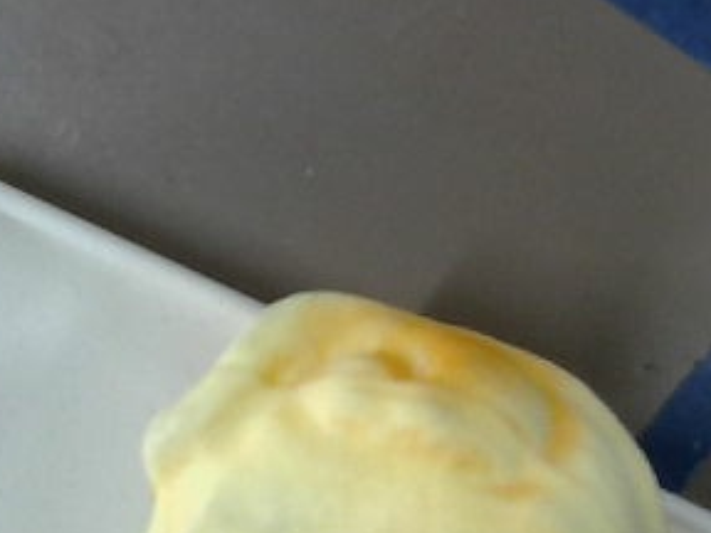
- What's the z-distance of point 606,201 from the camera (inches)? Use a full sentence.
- Judging by eye, point 606,201 is 6.7 inches from the camera.
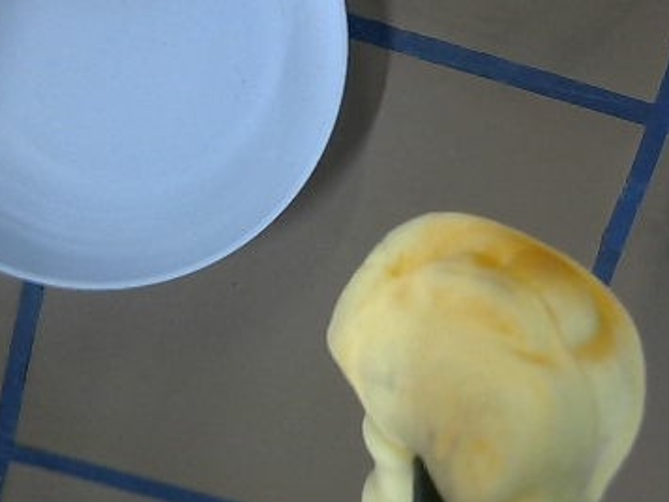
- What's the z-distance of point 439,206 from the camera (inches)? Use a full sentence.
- Judging by eye, point 439,206 is 15.2 inches from the camera.
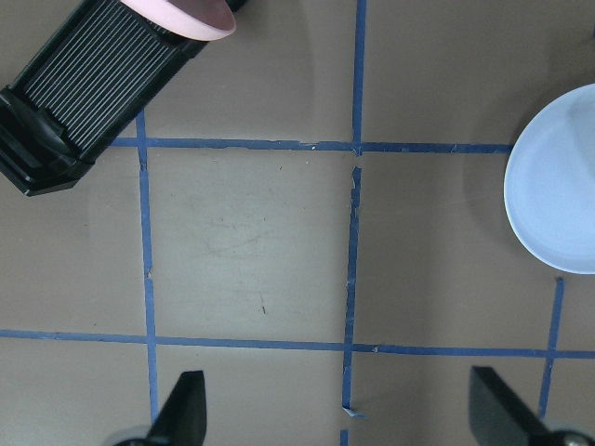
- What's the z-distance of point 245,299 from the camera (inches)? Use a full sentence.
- Judging by eye, point 245,299 is 20.3 inches from the camera.
